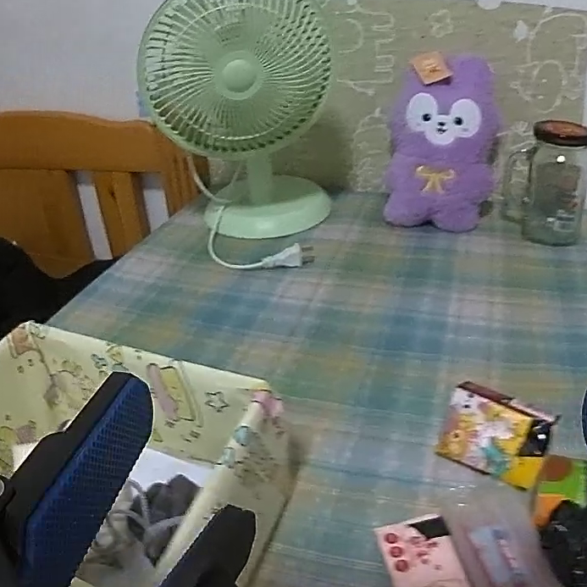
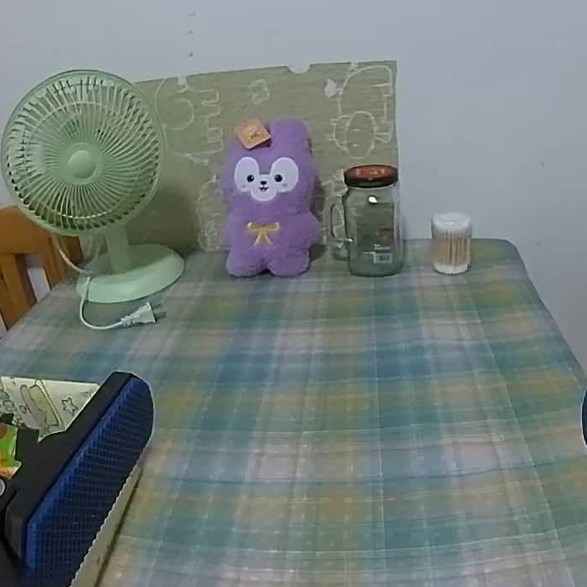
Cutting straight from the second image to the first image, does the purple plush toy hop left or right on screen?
right
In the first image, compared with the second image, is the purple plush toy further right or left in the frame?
right
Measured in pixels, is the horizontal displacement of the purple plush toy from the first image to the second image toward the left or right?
left
